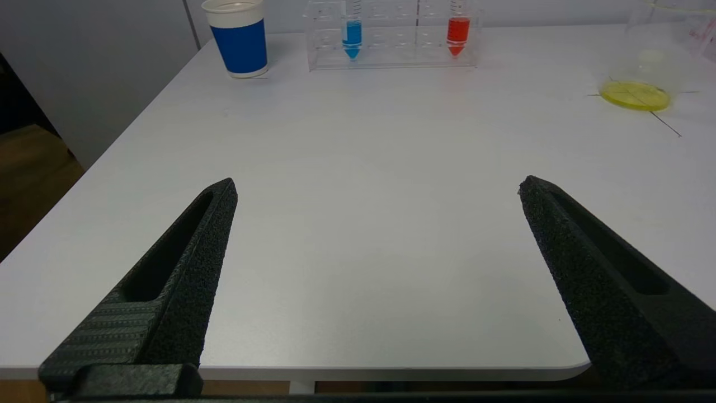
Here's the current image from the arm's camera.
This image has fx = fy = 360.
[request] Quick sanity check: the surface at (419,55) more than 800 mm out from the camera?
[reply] No.
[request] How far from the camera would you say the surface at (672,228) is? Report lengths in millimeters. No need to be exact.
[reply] 272 mm.
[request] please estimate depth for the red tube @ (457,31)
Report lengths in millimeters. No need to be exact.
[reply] 478 mm.
